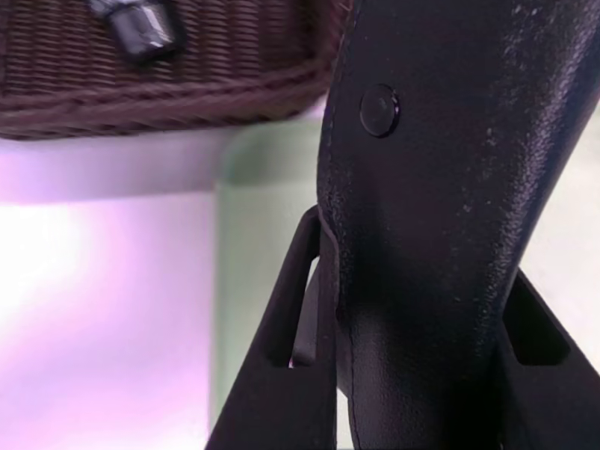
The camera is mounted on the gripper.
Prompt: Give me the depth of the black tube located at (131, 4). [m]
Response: 0.308 m, roughly.

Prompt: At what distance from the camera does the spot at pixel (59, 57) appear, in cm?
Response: About 37.3 cm from the camera.

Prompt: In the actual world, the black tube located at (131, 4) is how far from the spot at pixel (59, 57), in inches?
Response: It's about 3.9 in.

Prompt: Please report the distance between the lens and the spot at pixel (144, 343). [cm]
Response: It's roughly 32.4 cm from the lens.

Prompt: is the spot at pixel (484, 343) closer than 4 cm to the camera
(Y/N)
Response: N.

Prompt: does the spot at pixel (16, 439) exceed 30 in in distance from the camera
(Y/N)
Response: N.

